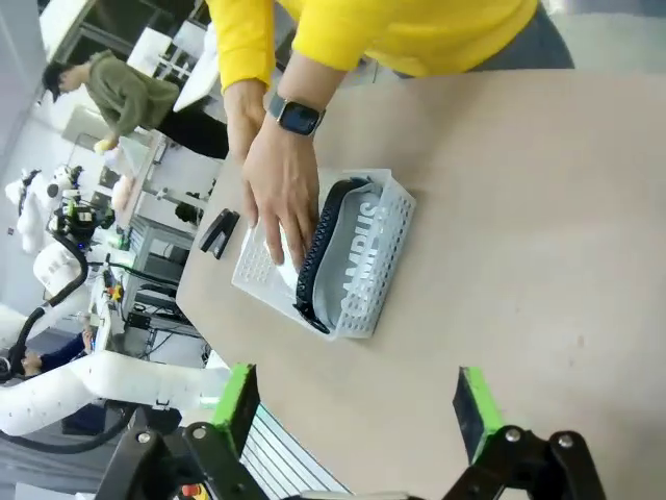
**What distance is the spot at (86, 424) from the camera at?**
246.9 centimetres, roughly.

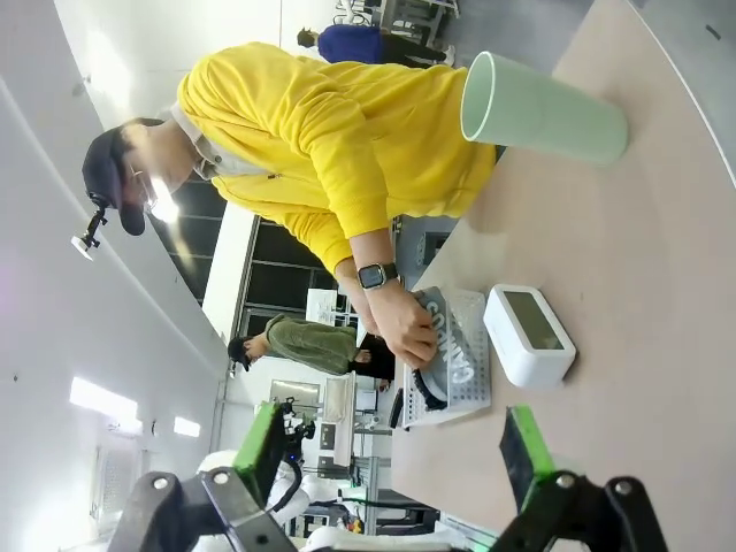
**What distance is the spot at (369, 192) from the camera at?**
63.7 centimetres, roughly.

